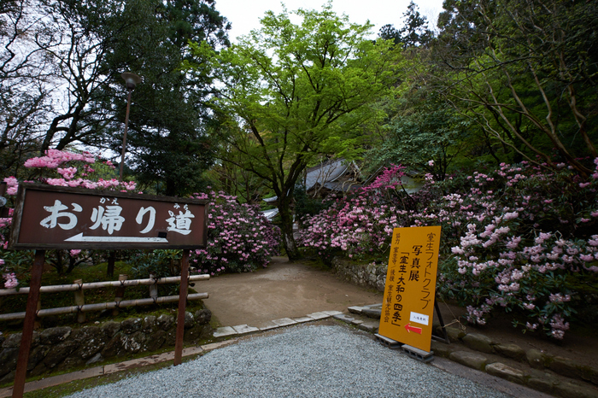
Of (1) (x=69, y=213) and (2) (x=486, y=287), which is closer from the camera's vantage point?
(1) (x=69, y=213)

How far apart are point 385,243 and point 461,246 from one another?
3.23 metres

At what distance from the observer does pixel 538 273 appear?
9.90 ft

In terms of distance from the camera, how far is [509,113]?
25.6 ft

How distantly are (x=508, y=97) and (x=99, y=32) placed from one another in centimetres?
1348

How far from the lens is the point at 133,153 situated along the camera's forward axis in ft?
36.4

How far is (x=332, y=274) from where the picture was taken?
26.7 feet

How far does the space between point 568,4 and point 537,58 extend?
169 centimetres

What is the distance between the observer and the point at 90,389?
97.0 inches

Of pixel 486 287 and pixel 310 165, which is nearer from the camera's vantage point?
pixel 486 287

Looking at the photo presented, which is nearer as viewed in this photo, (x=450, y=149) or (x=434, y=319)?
(x=434, y=319)

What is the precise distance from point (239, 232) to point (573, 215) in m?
7.54

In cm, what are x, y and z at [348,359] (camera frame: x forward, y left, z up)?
(306, -58, -191)

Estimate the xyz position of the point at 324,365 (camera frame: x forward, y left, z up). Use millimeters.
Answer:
(2914, -285, -1891)

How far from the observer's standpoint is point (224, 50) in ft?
26.8

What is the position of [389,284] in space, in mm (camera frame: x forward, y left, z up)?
(3756, -1328, -1253)

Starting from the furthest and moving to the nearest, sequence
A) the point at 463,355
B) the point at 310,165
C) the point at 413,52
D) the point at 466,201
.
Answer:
1. the point at 413,52
2. the point at 310,165
3. the point at 466,201
4. the point at 463,355

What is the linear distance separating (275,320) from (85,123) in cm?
1093

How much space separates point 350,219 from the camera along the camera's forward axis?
24.2 feet

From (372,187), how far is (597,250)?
15.1ft

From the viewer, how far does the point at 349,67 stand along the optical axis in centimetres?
773

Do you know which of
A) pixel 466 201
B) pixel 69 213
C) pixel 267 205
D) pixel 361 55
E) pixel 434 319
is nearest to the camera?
pixel 69 213

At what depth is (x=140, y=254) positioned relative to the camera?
421cm
